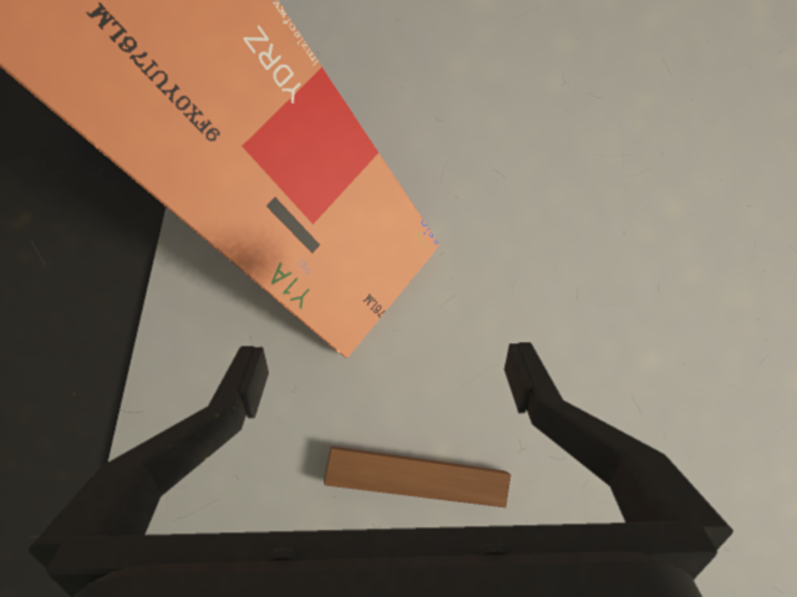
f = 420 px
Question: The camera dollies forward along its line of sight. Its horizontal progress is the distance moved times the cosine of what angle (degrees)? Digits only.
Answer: 76

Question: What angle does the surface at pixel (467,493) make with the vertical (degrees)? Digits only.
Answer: 90

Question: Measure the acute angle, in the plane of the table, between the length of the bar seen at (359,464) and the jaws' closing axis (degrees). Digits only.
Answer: 12

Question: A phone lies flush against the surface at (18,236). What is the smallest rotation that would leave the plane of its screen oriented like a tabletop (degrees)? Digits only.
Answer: 0

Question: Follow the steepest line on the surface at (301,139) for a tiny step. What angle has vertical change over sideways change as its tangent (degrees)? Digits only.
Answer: 34

